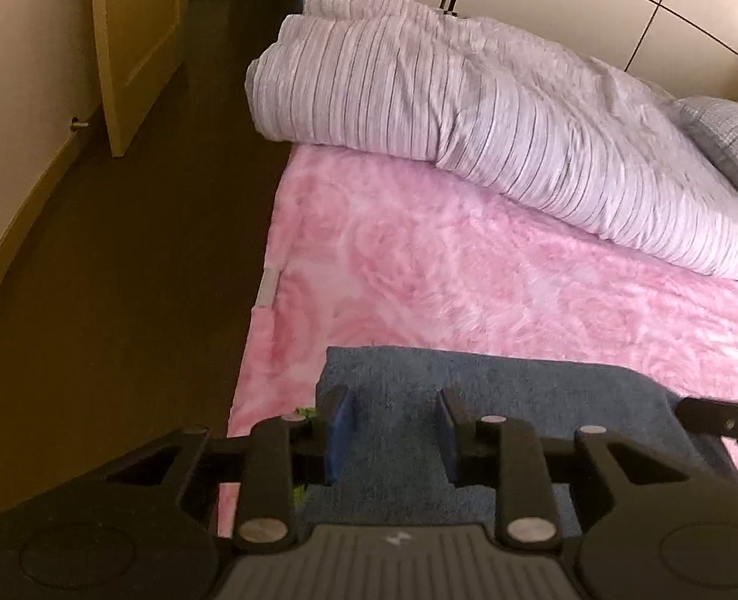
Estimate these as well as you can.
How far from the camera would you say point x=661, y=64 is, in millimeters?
1675mm or so.
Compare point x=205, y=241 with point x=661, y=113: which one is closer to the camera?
Looks like point x=661, y=113.
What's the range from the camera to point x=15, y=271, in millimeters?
Looks like 957mm.
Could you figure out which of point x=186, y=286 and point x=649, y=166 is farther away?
It would be point x=186, y=286.
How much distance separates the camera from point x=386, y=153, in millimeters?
It's 593mm away.
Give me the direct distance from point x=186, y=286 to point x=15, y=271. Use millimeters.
The distance is about 512mm.
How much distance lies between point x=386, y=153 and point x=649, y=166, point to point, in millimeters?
roughly 392mm
